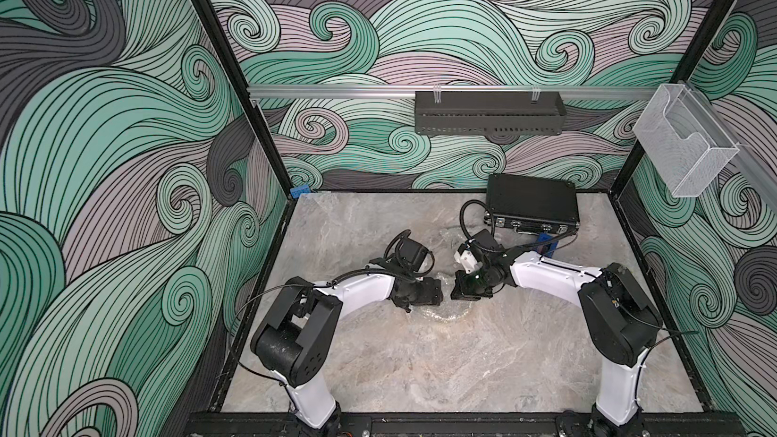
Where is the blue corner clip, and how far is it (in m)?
(296, 192), 1.245 m
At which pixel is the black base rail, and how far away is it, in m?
(277, 424), 0.760 m
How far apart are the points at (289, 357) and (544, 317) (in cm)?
68.1
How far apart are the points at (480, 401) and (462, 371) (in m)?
0.078
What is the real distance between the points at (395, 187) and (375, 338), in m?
0.568
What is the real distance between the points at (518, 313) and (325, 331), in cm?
60.7
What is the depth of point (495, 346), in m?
0.882
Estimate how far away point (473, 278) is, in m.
0.824
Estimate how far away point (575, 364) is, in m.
0.850
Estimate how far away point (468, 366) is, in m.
0.849
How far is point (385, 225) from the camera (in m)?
1.144
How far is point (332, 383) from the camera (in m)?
0.825
